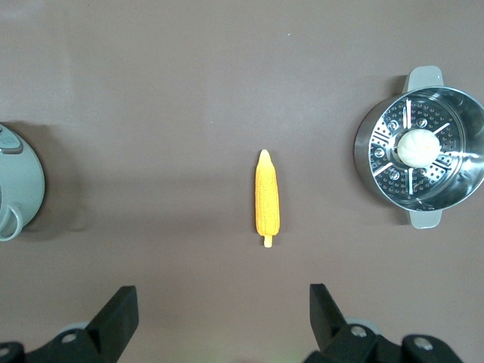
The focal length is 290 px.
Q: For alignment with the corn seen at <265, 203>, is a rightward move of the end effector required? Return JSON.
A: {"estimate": true}
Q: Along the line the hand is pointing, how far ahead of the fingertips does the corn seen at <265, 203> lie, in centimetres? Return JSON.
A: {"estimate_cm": 44.4}
